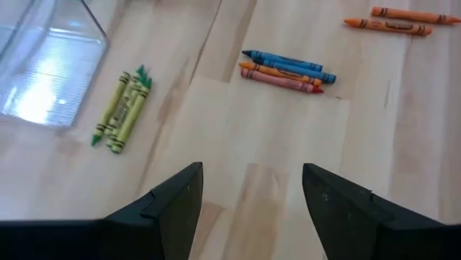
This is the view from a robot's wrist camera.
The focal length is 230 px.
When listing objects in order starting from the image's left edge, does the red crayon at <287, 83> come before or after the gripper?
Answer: after
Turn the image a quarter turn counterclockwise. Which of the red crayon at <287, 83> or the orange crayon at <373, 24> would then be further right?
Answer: the red crayon
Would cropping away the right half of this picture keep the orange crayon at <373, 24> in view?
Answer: no
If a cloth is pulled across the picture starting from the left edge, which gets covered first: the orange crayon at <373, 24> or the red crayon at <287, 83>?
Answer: the red crayon
